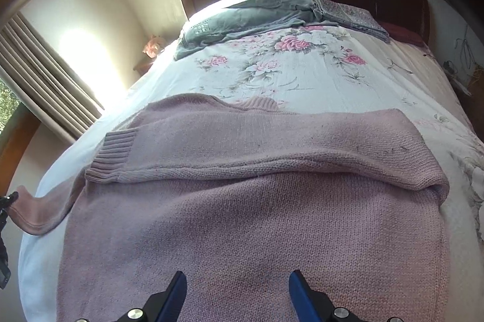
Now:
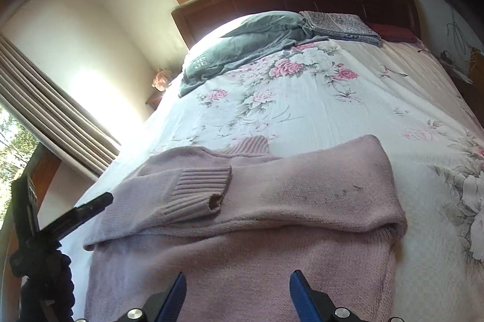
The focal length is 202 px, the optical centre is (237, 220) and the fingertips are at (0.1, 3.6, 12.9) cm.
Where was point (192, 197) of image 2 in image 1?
[211, 138]
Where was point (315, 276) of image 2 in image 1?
[377, 229]
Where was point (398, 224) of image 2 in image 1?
[443, 186]
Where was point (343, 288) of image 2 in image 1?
[406, 242]
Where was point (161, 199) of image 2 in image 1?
[171, 140]
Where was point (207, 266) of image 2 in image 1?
[242, 213]
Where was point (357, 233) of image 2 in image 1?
[409, 190]
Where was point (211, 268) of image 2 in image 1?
[244, 216]
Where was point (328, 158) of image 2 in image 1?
[366, 119]
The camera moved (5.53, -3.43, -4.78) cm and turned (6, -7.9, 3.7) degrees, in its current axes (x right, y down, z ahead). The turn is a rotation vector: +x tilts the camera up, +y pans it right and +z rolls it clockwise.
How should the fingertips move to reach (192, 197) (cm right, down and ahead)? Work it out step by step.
Match in image 1: (211, 138)
Lens distortion: small
Without the rotation = (211, 138) rotated by (-6, 7.9, -3.7) degrees = (235, 163)
Disparity in x = 235 − 192 = 43 px
Pixels from centre = 235 − 237 = -2 px
Depth = (focal length × move right − pixels from centre × move ahead) / disparity = (202 × 5.53 − (-2) × (-4.78)) / 43 = (1117.06 − 9.56) / 43 = 1107.5 / 43 = 25.8 cm
Right of the camera ≈ -5.9 cm
Down from the camera ≈ -3.0 cm
Offset = (right, down, depth) − fingertips = (-5.9, -3.0, 25.8) − (0.1, 3.6, 12.9) = (-6.0, -6.6, 12.9) cm
Would the fingertips close on that exact spot? no
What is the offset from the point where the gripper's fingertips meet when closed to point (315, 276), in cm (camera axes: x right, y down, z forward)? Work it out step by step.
Match in image 1: (377, 229)
Lens distortion: too large to triangulate
Depth by eye ≈ 14.6 cm
Right of the camera ≈ 6.1 cm
Down from the camera ≈ 4.4 cm
Offset = (right, down, depth) − fingertips = (6.1, 4.4, 14.6) − (0.1, 3.6, 12.9) = (6.0, 0.8, 1.7) cm
Would the fingertips close on that exact spot? no
